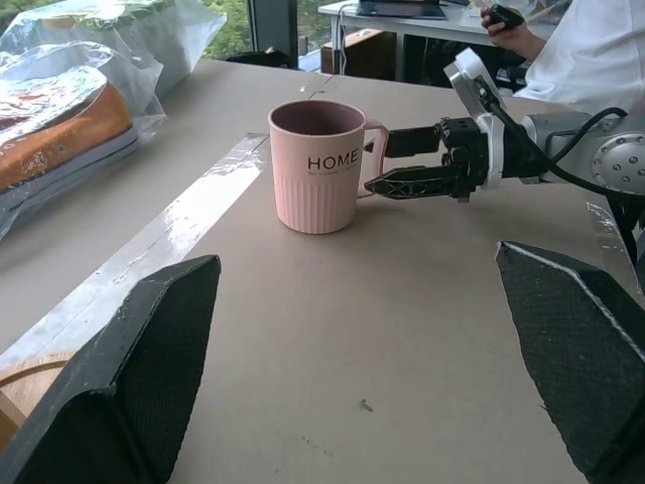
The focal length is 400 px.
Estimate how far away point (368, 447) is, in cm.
21.7
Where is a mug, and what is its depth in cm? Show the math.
Position in the image: (318, 194)
Edges: (329, 101), (329, 232)
Apparent size = 232 − 101 = 131 px
Actual size ≈ 11.6 cm
Distance = focal length × actual size ÷ apparent size = 400 × 11.6 ÷ 131 = 35.4 cm
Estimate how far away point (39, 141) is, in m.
0.374
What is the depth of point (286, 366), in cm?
25.3
